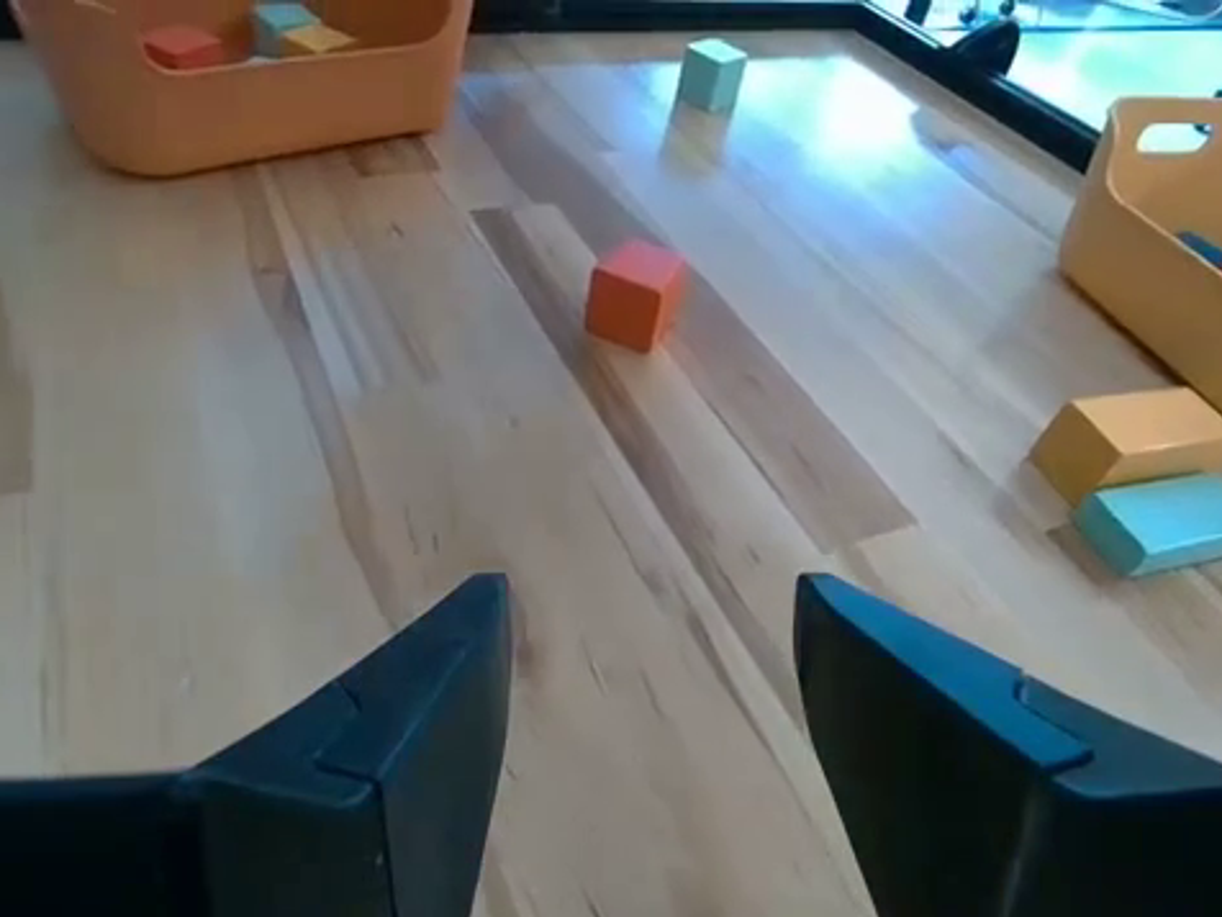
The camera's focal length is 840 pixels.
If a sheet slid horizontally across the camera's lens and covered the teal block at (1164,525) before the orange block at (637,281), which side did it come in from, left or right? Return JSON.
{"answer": "right"}
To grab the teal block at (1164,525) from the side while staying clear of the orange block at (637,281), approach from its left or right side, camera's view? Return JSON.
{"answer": "right"}
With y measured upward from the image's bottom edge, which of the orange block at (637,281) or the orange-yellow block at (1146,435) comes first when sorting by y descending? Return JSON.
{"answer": "the orange block"}
